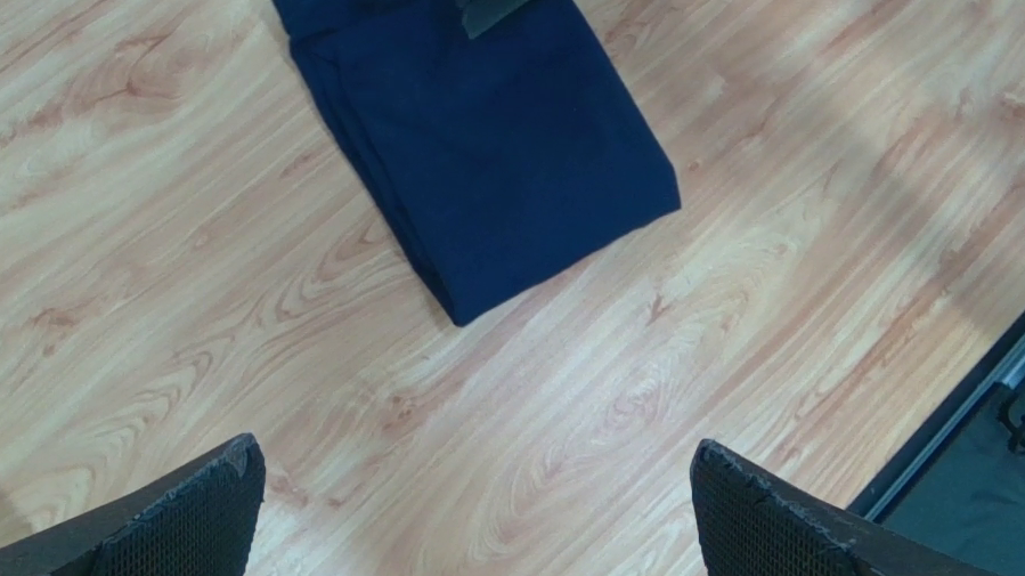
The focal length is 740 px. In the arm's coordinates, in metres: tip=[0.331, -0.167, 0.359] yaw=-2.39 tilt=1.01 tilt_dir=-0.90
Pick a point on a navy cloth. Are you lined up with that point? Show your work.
Navy cloth: at (490, 129)
Spot straight below the gripper: (403, 455)
Gap right in the image ≈ 0.053 m
Gap up in the image ≈ 0.227 m
Image right, in the arm's axes = (cos(yaw), sin(yaw)) = (cos(-2.39), sin(-2.39)) = (-0.731, -0.683)
Image up, in the arm's axes = (-sin(yaw), cos(yaw)) = (0.683, -0.731)
Move = gap right × image right + gap up × image up = 0.053 × (-0.731, -0.683) + 0.227 × (0.683, -0.731) = (0.116, -0.202) m
Goal = tip + move = (0.331, -0.167) + (0.116, -0.202) = (0.447, -0.369) m
Distance to move = √(0.116² + (-0.202)²) = 0.233 m
Lined up (within 0.02 m)? 0.233 ≥ 0.02, so no
